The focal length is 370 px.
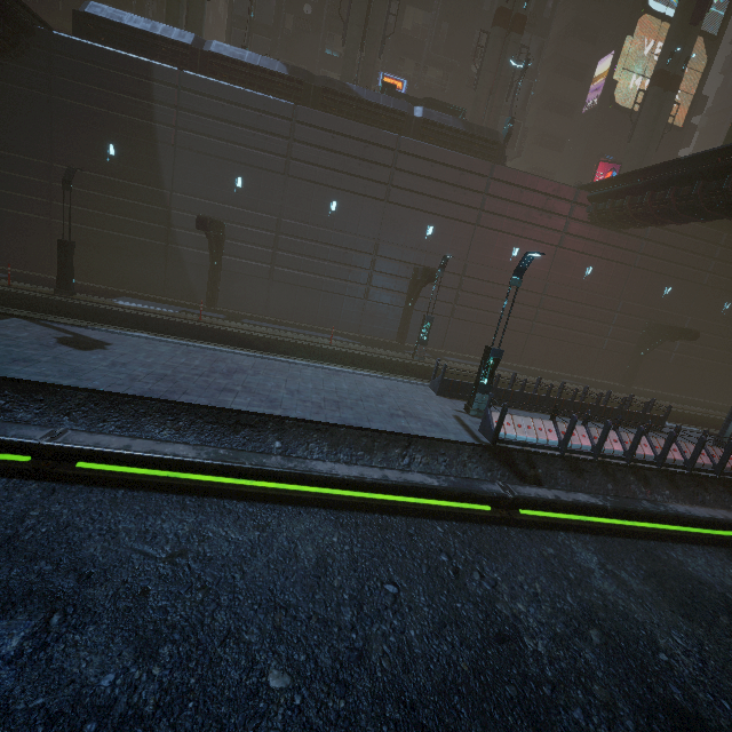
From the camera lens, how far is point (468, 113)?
31.5 m

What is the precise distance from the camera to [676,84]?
87.2 ft

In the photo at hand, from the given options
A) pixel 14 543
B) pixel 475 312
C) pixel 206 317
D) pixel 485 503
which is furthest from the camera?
pixel 475 312

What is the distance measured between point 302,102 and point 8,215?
17.1 meters

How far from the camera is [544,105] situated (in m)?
35.4

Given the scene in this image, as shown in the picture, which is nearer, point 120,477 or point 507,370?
point 120,477

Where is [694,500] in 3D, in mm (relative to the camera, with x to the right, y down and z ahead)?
(10522, 4300, 11711)

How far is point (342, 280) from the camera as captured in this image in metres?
23.2

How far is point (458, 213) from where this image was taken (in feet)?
74.9

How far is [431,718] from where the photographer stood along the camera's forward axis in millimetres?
4578

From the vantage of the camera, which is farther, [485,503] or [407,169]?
[407,169]

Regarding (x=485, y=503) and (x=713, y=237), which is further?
(x=713, y=237)

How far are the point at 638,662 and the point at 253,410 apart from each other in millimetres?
8992

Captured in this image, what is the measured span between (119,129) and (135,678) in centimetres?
2436

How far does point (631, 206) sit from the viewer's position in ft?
67.7

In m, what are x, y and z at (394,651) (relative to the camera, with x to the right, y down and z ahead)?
(0.41, 4.13, 5.30)

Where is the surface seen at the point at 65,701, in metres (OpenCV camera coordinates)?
(-3.27, 3.65, 3.98)

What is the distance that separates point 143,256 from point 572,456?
23620 millimetres

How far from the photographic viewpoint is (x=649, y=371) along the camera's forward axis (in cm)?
2822

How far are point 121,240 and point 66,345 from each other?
1268cm

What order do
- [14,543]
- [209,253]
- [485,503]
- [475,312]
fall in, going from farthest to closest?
1. [475,312]
2. [209,253]
3. [485,503]
4. [14,543]

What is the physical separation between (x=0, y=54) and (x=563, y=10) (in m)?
44.9

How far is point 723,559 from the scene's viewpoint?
950 cm
